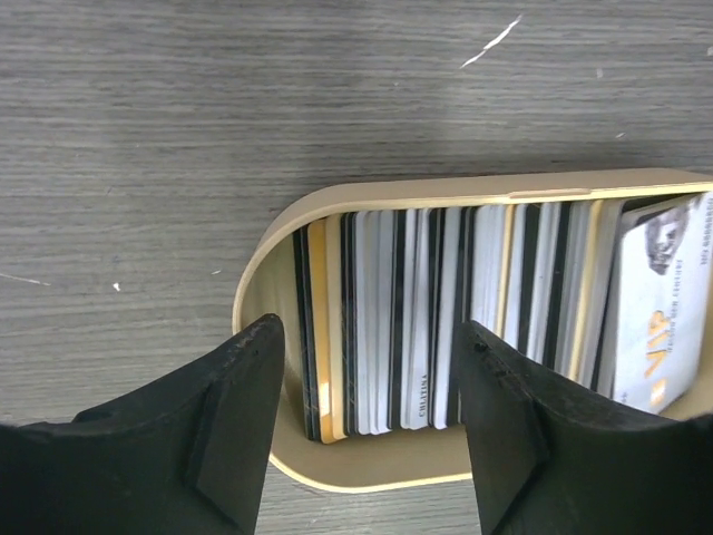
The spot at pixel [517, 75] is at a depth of 16.7 cm.
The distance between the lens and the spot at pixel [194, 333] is 18.9 cm.
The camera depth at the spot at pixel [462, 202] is 13.8 cm.
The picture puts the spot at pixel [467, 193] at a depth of 14.3 cm.
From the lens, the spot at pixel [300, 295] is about 16.0 cm away.
